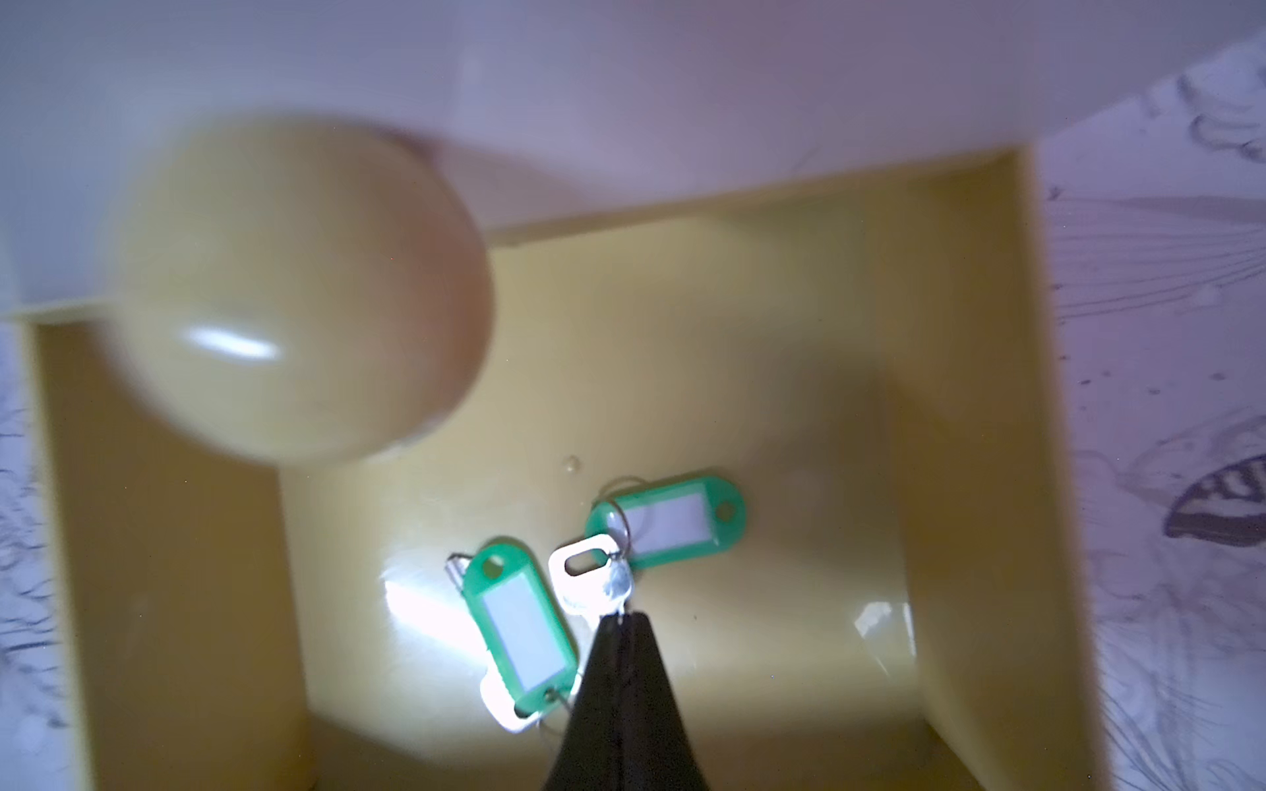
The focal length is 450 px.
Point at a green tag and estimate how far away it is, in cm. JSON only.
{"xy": [688, 520], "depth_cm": 13.3}
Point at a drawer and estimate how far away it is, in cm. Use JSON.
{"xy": [802, 341], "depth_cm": 13.3}
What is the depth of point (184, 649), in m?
0.10
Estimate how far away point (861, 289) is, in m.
0.13
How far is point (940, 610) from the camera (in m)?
0.12
